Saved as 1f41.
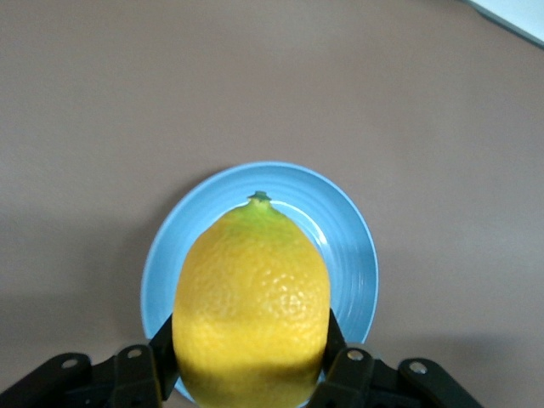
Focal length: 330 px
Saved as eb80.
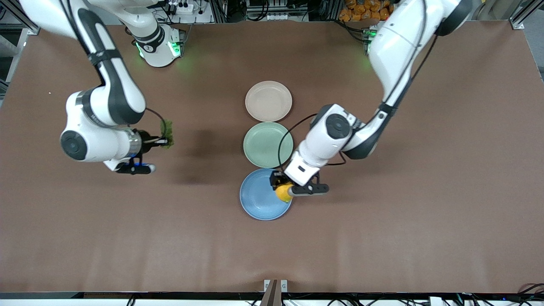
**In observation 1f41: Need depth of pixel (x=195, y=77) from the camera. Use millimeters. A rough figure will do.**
260

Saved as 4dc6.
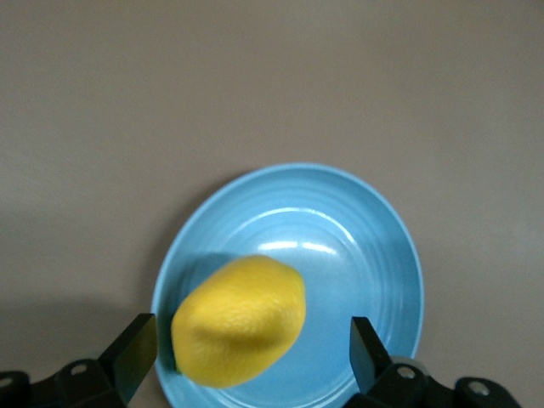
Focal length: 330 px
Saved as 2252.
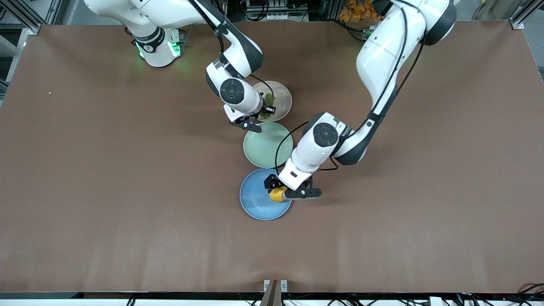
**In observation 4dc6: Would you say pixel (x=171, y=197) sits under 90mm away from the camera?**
No

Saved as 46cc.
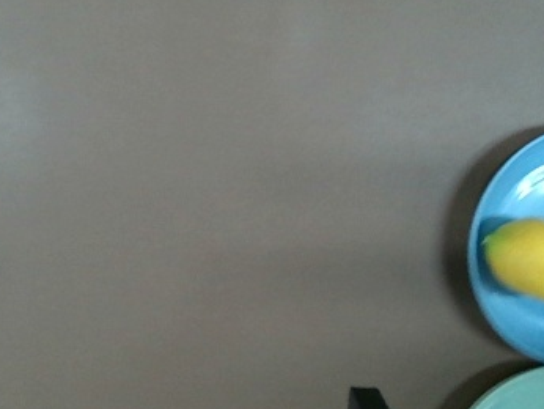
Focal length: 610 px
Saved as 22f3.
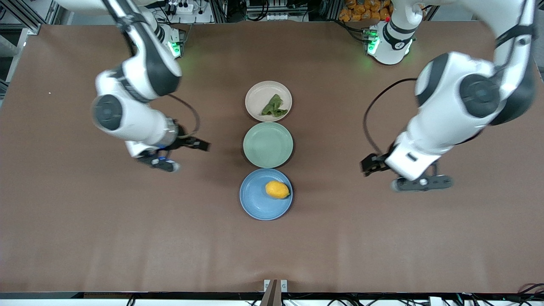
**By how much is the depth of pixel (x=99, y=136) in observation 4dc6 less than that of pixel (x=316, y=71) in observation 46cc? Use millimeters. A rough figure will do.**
284

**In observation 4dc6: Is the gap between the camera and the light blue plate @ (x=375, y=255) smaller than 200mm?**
No

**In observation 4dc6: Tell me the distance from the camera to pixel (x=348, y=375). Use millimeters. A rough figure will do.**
243

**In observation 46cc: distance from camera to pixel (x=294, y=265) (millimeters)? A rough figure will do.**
502

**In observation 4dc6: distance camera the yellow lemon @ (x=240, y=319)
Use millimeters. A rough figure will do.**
169

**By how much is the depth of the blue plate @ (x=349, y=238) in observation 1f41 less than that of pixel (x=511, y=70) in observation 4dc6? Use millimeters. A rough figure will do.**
45

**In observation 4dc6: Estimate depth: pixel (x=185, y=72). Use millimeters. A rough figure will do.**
222

